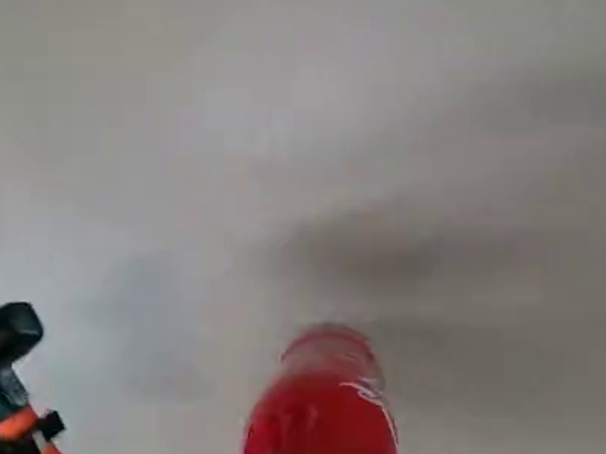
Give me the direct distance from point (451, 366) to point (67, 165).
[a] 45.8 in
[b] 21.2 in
b
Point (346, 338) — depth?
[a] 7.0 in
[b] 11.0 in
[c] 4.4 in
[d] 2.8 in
b
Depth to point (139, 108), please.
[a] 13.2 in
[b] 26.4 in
b
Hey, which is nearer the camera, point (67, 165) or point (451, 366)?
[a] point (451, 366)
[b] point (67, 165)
a
